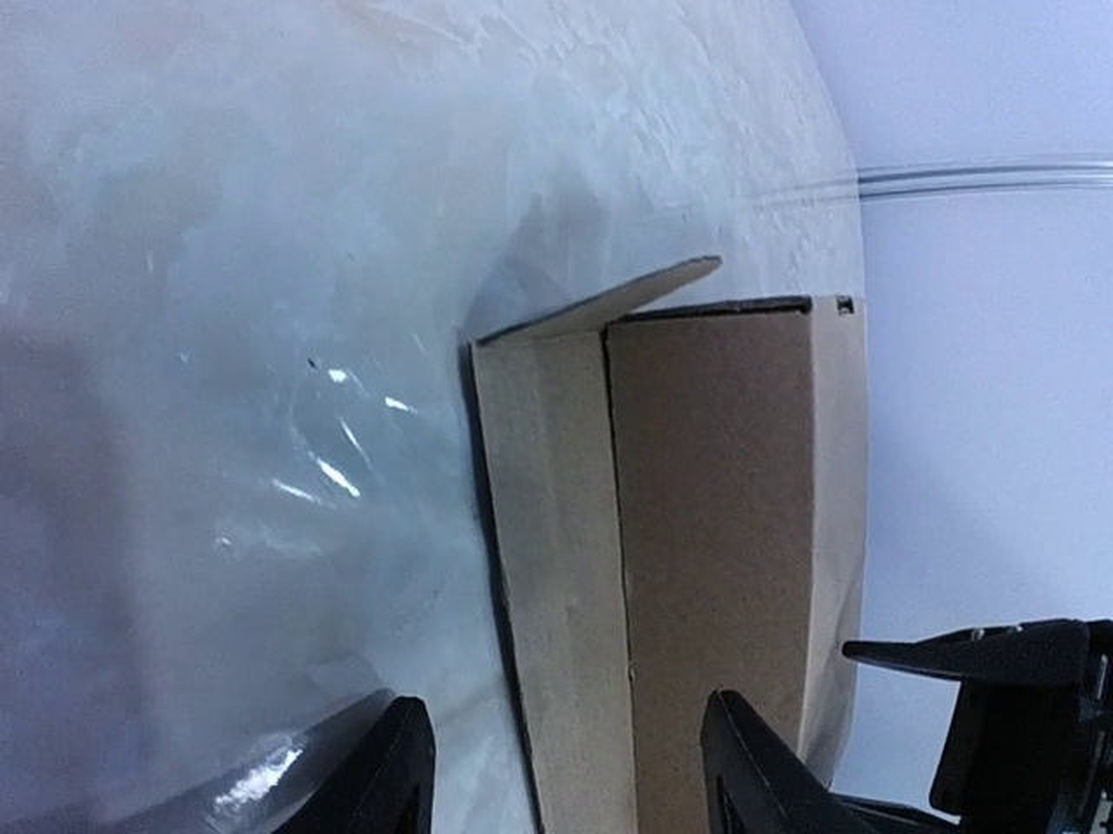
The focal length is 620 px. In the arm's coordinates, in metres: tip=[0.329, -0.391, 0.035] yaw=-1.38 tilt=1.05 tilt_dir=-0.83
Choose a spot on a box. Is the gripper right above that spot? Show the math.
Box: at (673, 452)
Going straight down, the gripper lands at: (451, 686)
Gap right in the picture ≈ 0.058 m
Gap up in the picture ≈ 0.043 m
Picture right, in the arm's axes = (cos(yaw), sin(yaw)) = (cos(-1.38), sin(-1.38)) = (0.190, -0.982)
Picture up, in the arm's axes = (-sin(yaw), cos(yaw)) = (0.982, 0.190)
Move = gap right × picture right + gap up × picture up = 0.058 × (0.190, -0.982) + 0.043 × (0.982, 0.190) = (0.053, -0.049) m
New position = tip + move = (0.329, -0.391) + (0.053, -0.049) = (0.382, -0.440) m
Distance to move = √(0.053² + (-0.049)²) = 0.072 m
Lined up (within 0.02 m)? 0.072 ≥ 0.02, so no
